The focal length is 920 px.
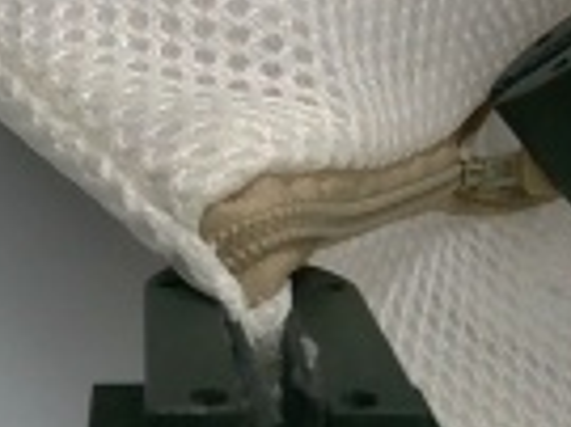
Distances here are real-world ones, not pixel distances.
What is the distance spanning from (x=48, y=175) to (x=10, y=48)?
0.364 feet

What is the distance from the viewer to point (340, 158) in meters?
0.12

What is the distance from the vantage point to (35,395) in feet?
0.59

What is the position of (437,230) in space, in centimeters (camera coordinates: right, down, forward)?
(2.6, 0.3, 16.4)

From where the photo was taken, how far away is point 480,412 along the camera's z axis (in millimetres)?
154

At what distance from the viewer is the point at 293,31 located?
0.12 m

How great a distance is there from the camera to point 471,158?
0.16 metres

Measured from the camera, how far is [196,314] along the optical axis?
0.10 meters

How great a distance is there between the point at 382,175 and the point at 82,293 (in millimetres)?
90

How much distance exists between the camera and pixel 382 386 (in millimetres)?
82

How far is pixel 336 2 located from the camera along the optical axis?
5.23 inches

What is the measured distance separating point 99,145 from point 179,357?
0.110ft

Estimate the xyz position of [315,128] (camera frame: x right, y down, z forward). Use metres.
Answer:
(0.003, -0.011, 0.120)

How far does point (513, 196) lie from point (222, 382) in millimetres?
104

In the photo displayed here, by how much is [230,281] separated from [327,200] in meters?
0.03

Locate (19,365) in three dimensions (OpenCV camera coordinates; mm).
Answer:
(-55, 31, 183)

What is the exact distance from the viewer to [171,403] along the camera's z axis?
0.08 metres
